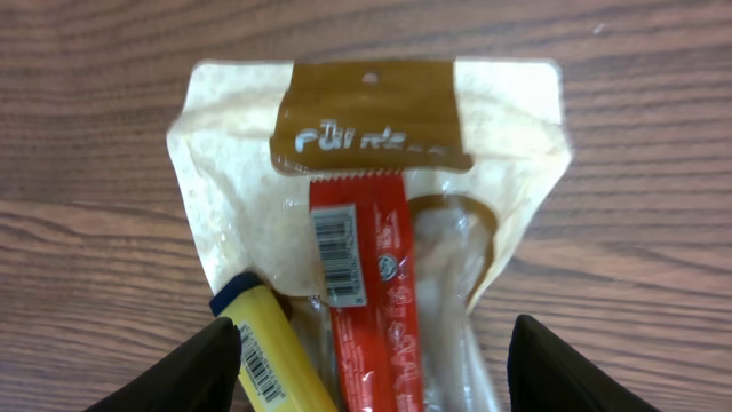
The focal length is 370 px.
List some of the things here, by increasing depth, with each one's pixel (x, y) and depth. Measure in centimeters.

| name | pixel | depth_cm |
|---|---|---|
| red packet | [364, 234] | 11.5 |
| yellow glue stick | [276, 374] | 11.9 |
| clear plastic bag | [476, 147] | 13.7 |

